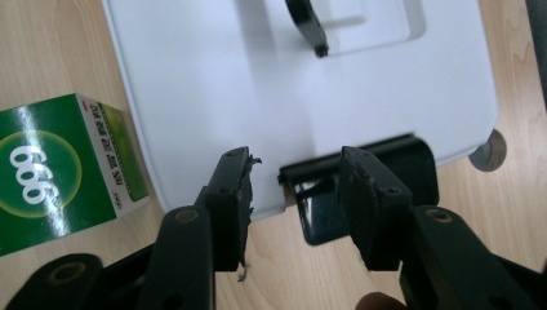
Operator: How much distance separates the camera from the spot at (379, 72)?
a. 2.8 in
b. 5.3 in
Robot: b
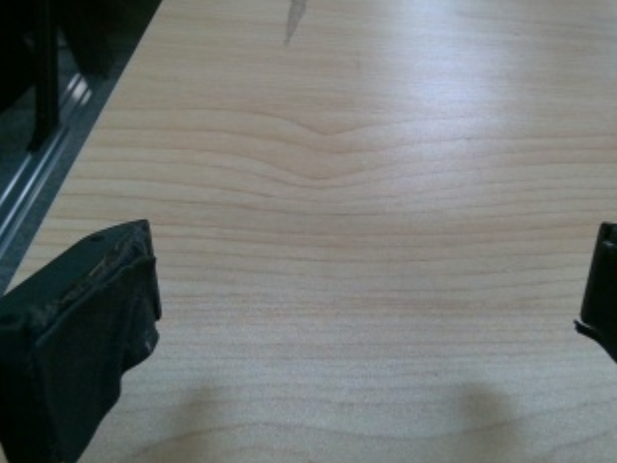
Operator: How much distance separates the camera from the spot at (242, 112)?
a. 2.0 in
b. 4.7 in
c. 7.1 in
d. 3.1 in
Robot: c
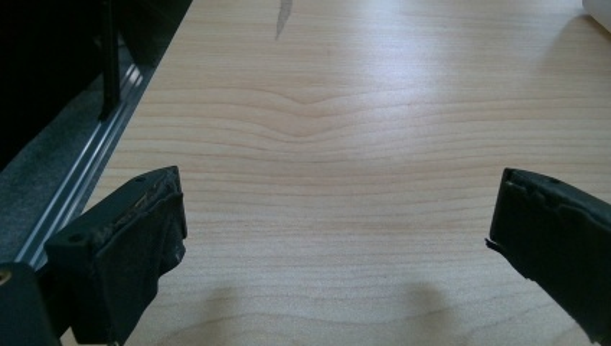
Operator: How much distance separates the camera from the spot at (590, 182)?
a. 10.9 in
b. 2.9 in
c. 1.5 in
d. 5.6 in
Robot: d
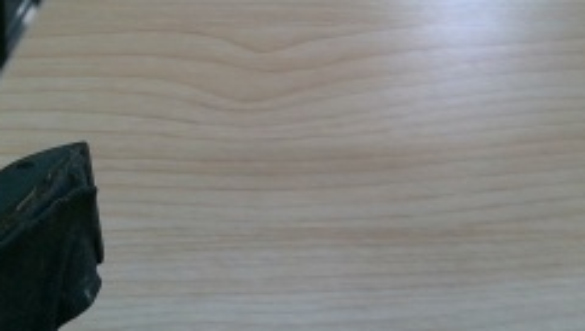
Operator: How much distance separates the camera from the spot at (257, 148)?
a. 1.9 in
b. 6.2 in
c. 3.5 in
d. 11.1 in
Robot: b
